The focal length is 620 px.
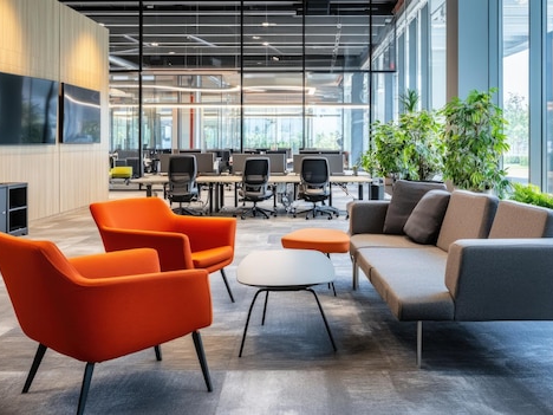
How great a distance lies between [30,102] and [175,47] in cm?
707

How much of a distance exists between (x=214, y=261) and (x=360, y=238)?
1362 mm

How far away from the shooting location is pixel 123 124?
17.3 metres

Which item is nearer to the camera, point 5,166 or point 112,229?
point 112,229

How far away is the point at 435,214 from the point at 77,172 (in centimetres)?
803

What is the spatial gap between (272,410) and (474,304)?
1145mm

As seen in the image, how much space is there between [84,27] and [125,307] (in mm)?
9979

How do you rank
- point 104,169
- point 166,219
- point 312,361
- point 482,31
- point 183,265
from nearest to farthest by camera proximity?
1. point 312,361
2. point 183,265
3. point 166,219
4. point 482,31
5. point 104,169

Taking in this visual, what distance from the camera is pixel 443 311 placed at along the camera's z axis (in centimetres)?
305

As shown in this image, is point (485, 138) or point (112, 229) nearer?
point (112, 229)

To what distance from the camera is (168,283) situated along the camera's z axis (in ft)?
9.05

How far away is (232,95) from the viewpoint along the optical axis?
15.0 metres

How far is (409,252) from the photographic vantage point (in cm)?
441

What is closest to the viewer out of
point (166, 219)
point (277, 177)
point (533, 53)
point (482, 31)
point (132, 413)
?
point (132, 413)

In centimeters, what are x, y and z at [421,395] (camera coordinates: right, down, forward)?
(66, 86, 282)

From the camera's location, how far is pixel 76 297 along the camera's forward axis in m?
2.56

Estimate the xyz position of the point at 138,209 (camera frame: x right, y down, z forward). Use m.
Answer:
(-1.07, 0.02, 4.88)

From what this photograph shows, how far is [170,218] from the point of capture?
4.98 metres

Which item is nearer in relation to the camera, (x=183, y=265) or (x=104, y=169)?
(x=183, y=265)

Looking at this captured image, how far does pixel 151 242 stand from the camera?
13.7 feet

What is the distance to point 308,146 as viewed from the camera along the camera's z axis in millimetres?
15513

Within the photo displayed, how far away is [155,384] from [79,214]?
28.4 feet

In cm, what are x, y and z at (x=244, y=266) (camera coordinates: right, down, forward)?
(-21, 38, 396)
